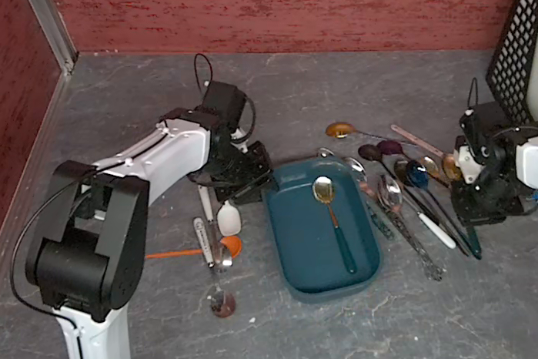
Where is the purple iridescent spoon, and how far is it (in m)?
(375, 152), 1.069 m
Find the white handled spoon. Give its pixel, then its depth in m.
(422, 217), 0.973 m
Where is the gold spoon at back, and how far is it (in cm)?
(343, 129), 111.3 cm
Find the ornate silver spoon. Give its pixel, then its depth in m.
(389, 189), 0.984 m
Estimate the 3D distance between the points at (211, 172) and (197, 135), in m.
0.145
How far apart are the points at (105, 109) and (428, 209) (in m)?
0.674
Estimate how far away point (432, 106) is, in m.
1.151
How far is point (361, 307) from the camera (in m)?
0.886
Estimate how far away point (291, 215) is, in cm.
99.5
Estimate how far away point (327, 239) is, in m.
0.959
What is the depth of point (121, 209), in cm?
52.0
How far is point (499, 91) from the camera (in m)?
1.142
